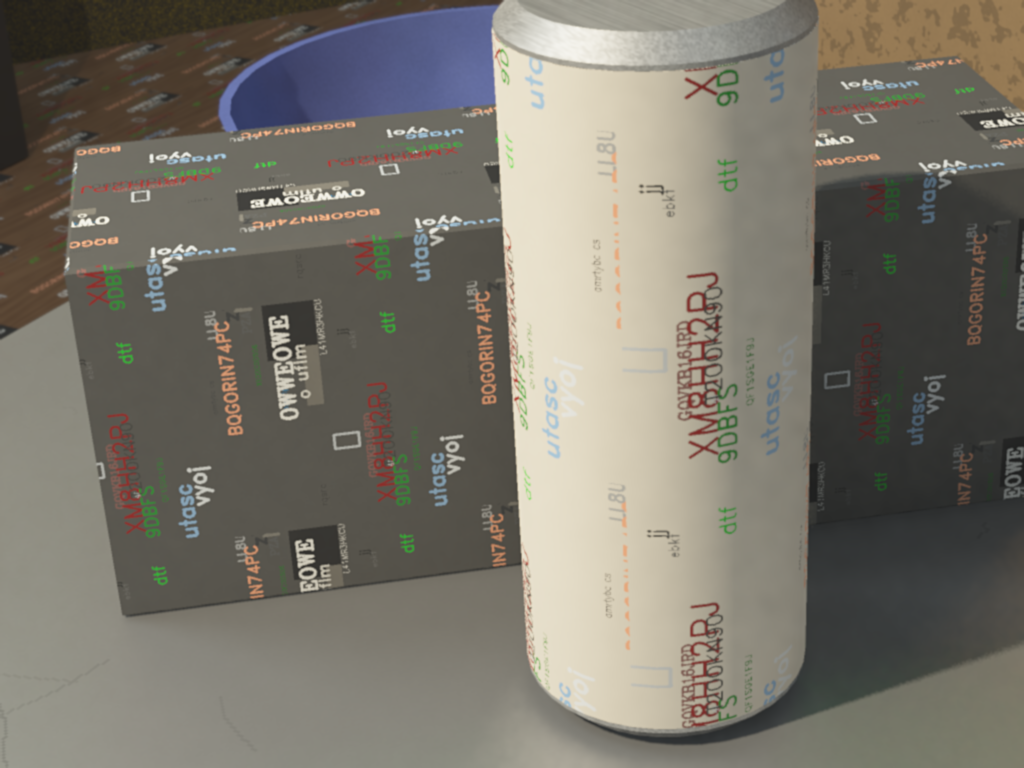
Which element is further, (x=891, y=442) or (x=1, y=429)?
(x=1, y=429)

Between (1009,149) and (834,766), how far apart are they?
13.2 centimetres

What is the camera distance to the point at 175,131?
8.366 feet

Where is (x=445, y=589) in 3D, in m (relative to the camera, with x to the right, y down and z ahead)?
(-0.014, 0.043, 0.414)

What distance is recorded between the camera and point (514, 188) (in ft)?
1.079

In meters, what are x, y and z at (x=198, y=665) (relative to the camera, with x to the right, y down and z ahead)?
(-0.062, 0.056, 0.395)

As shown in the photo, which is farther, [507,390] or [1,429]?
[1,429]

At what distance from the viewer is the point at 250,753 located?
1.211 feet

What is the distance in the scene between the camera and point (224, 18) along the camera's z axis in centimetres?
293.0

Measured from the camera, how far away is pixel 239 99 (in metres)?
0.552

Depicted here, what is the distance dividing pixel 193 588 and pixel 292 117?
0.674ft

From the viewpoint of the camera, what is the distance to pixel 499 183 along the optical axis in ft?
1.319

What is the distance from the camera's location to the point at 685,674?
35.6 cm

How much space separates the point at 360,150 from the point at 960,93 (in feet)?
0.429

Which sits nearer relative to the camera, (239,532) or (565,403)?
(565,403)

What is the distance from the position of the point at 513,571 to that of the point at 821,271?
0.089 meters

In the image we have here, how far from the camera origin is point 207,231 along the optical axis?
38.8cm

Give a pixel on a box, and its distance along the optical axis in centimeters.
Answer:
(379, 339), 39.1 centimeters
